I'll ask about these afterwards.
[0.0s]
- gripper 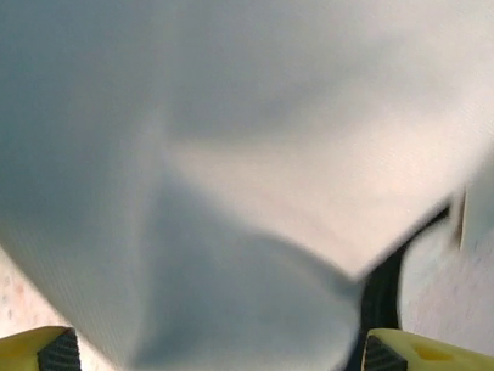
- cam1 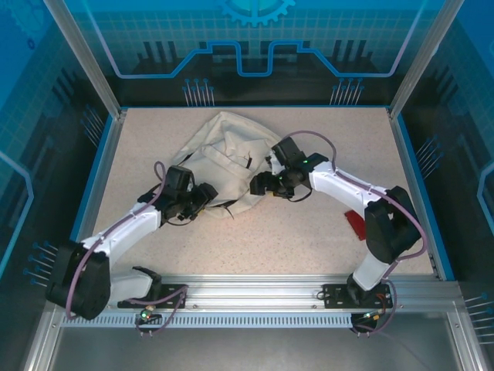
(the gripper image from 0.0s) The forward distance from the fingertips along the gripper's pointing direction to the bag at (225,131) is 5.0 cm.
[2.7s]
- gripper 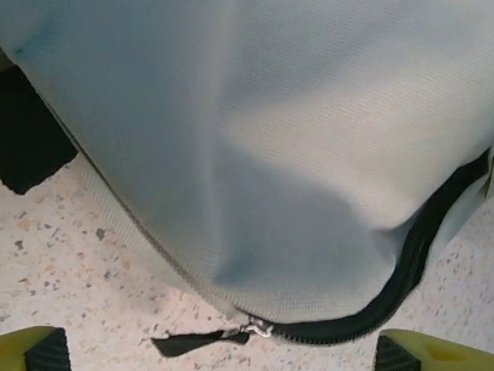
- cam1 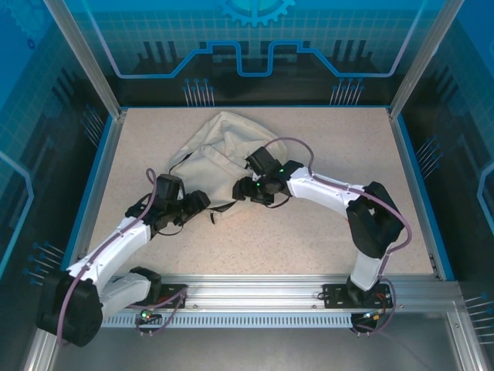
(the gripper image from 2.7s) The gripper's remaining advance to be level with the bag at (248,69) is 6.8 cm.
